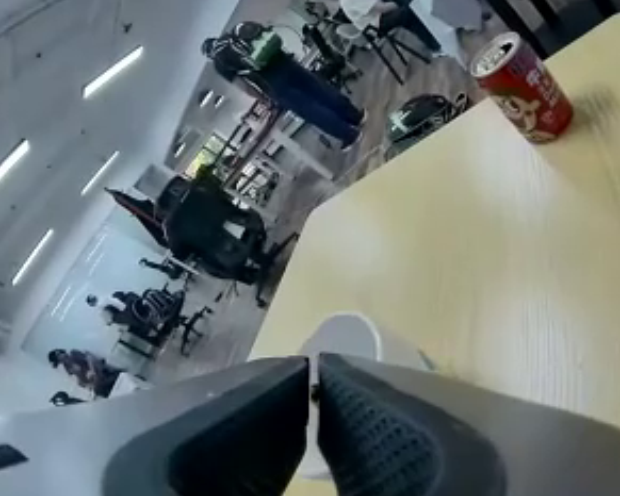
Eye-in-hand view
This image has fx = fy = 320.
the point at (222, 105) z distance from camera:
465 cm
the point at (50, 105) depth from viewpoint:
370 cm
straight-line distance the point at (548, 11) to the point at (50, 105):
582 cm
dist the point at (544, 341) to the point at (222, 105):
526 cm
lens-to-point at (258, 96) distance:
272 cm
the point at (544, 341) vs the point at (39, 167) nearer:
the point at (544, 341)
